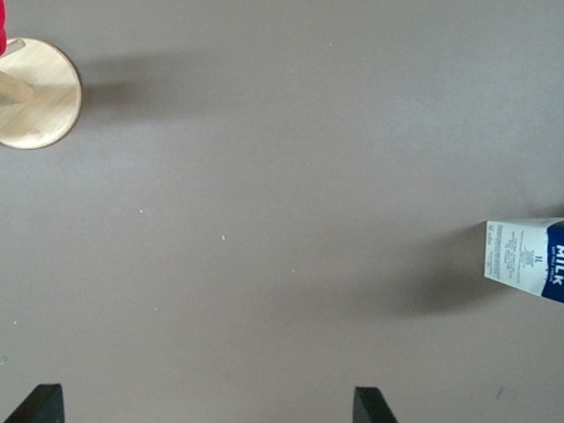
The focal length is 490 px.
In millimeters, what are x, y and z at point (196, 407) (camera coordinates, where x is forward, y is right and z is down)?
(601, -108, 246)

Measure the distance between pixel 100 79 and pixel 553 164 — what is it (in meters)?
0.55

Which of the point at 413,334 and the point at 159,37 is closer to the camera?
the point at 159,37

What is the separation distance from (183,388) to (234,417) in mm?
74

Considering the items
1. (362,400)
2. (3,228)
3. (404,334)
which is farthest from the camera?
(404,334)

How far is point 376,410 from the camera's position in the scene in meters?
0.14

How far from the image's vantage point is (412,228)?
24.26 inches

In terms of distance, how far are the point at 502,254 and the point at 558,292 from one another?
98 millimetres

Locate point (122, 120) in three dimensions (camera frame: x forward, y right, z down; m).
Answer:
(0.570, -0.189, -0.108)

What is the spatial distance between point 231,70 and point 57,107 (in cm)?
20.6

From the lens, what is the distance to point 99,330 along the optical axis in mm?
581

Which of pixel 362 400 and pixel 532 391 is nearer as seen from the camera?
pixel 362 400

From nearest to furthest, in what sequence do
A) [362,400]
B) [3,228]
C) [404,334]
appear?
[362,400]
[3,228]
[404,334]

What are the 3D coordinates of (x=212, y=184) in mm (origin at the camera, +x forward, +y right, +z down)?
(586, -84, -31)

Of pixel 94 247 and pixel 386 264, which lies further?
pixel 386 264

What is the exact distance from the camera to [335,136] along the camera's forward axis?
599 millimetres

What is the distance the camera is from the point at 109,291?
580 mm

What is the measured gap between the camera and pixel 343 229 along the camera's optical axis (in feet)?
1.99

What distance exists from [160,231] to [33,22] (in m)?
0.28

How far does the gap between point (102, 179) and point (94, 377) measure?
246 millimetres

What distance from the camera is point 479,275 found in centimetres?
63.0

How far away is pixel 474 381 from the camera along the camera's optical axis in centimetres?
63.8

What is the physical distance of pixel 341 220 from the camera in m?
0.61
